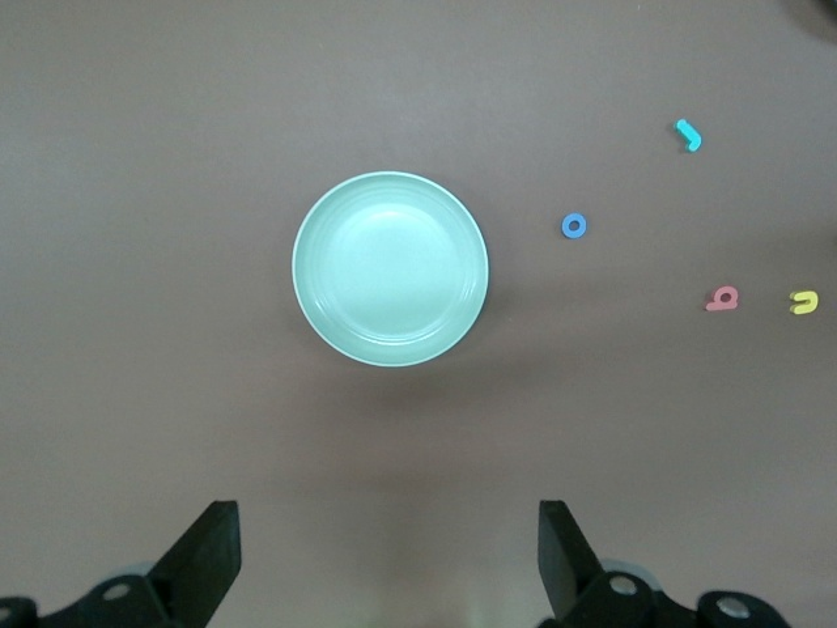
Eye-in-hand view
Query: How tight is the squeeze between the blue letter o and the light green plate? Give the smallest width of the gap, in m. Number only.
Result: 0.081
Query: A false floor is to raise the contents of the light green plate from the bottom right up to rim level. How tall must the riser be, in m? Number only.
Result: 0.021
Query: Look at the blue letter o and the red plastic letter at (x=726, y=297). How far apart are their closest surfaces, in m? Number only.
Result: 0.155
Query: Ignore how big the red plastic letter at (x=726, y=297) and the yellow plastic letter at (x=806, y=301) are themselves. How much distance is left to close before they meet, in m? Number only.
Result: 0.054
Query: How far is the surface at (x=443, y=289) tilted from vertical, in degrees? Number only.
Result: 86
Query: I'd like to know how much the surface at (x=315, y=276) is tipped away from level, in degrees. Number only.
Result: 32
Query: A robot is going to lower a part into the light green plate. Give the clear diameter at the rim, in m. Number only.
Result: 0.186
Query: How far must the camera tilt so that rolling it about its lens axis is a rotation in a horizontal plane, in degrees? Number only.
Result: 13
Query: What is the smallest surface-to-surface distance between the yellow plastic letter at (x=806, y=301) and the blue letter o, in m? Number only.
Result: 0.230
